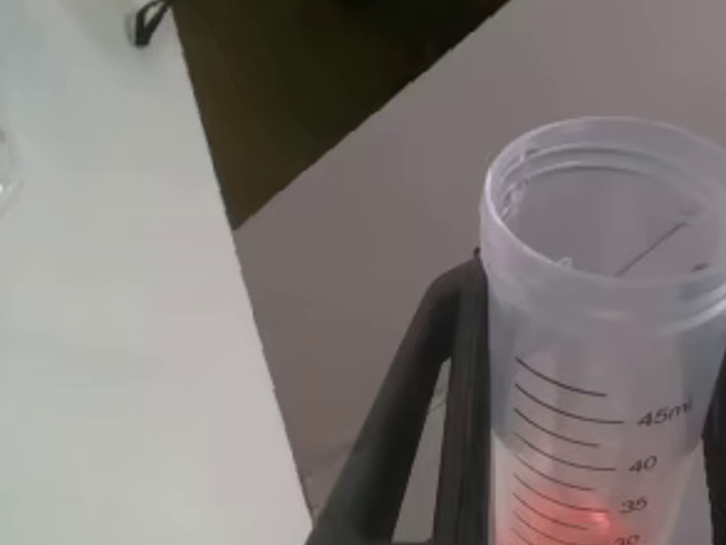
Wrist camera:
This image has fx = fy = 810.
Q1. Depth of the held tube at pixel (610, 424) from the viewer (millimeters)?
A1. About 103 mm.

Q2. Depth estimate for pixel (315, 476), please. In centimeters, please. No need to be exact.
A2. About 138 cm.

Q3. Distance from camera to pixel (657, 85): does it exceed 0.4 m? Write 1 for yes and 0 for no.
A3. 1

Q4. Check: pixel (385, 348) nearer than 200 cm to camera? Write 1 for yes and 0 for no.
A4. 1

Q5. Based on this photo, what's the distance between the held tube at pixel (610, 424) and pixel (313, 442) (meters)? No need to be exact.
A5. About 1.30 m.

